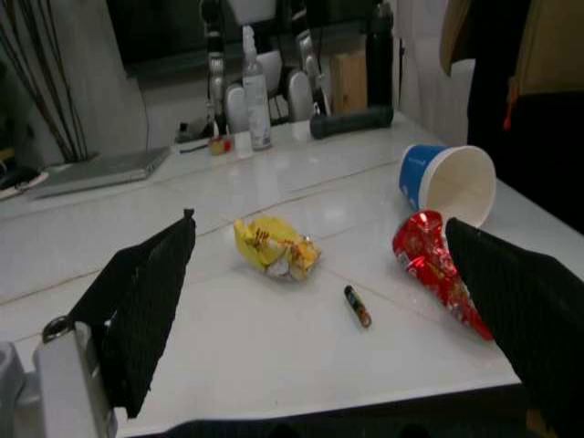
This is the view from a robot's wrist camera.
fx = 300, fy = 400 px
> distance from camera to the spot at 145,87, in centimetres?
234.9
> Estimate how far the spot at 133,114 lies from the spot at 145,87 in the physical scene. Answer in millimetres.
205
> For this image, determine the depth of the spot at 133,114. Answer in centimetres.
241.5
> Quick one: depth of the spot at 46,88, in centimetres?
215.0
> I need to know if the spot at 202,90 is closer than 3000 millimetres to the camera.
yes
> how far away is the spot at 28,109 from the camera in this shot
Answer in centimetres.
239.4
